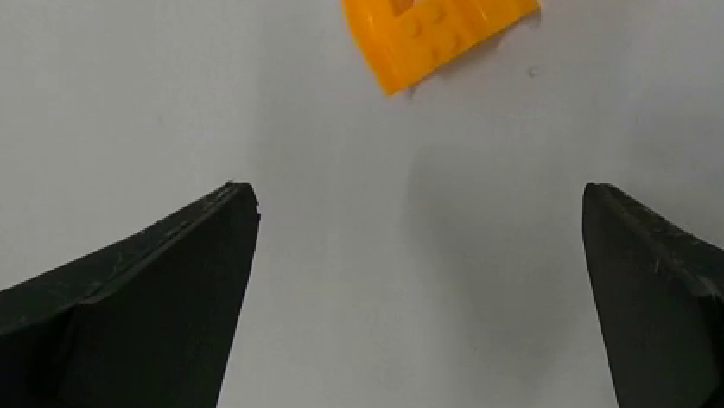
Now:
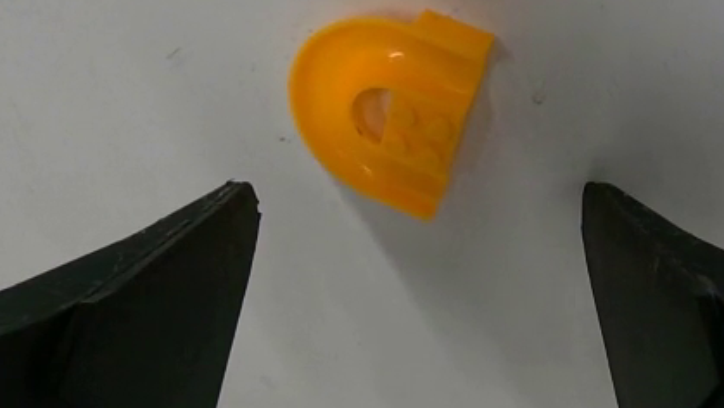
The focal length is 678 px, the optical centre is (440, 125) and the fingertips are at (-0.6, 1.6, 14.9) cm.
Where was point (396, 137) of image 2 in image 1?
[413, 22]
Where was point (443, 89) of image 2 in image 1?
[474, 11]
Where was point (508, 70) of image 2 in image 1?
[529, 35]
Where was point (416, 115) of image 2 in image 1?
[441, 16]
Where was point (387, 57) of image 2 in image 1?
out of view
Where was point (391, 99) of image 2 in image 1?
out of view
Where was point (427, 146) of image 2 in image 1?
[430, 45]
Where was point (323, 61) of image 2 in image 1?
out of view
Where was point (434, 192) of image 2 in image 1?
[407, 77]
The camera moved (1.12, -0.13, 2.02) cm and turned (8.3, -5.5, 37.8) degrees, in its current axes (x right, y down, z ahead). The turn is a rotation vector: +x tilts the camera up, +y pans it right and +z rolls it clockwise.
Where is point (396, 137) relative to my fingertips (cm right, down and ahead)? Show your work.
Match in image 1: (413, 22)
Lens distortion: small
Corrected for the turn = (413, 22) rotated by (-8.3, 5.5, -37.8) degrees = (448, 131)
Parallax in x = 448 - 396 = 52 px
Pixels from centre = 448 - 440 = 8 px
Depth = (focal length · move right - pixels from centre · move ahead) / parallax = (678 · 1.12 - 8 · 2.02) / 52 = (759.36 - 16.16) / 52 = 743.2 / 52 = 14.3 cm
Right of the camera = (x - centre x) · depth / focal length = (396 - 440) · 14.3 / 678 = -0.9 cm
Down from the camera = (y - centre y) · depth / focal length = (137 - 125) · 14.3 / 678 = 0.3 cm
Offset = (right, down, depth) - fingertips = (-0.9, 0.3, 14.3) - (-0.6, 1.6, 14.9) = (-0.3, -1.3, -0.6) cm
Is that point where the fingertips would close? maybe
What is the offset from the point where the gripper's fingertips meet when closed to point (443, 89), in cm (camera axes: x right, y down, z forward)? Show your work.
Match in image 1: (474, 11)
Lens distortion: small
Corrected for the turn = (474, 11) rotated by (-8.3, 5.5, -37.8) degrees = (489, 86)
Parallax in x = 489 - 443 = 46 px
Pixels from centre = 489 - 440 = 49 px
Depth = (focal length · move right - pixels from centre · move ahead) / parallax = (678 · 1.12 - 49 · 2.02) / 46 = (759.36 - 98.98) / 46 = 660.38 / 46 = 14.4 cm
Right of the camera = (x - centre x) · depth / focal length = (443 - 440) · 14.4 / 678 = 0.1 cm
Down from the camera = (y - centre y) · depth / focal length = (89 - 125) · 14.4 / 678 = -0.8 cm
Offset = (right, down, depth) - fingertips = (0.1, -0.8, 14.4) - (-0.6, 1.6, 14.9) = (0.7, -2.4, -0.5) cm
Is that point where the fingertips would close? no
